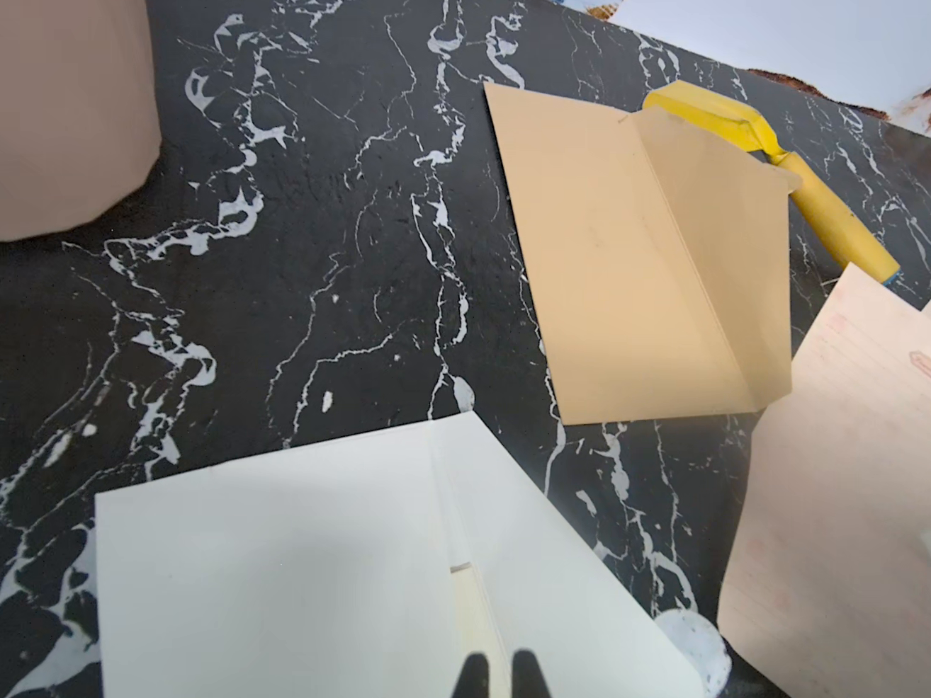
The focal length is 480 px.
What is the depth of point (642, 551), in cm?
19.4
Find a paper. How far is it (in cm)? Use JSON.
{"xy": [648, 212], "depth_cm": 28.8}
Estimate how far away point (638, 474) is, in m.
0.209
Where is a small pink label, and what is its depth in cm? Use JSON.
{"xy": [927, 364], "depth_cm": 25.1}
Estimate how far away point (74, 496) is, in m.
0.146
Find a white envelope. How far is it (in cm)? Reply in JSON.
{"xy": [285, 642], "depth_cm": 14.3}
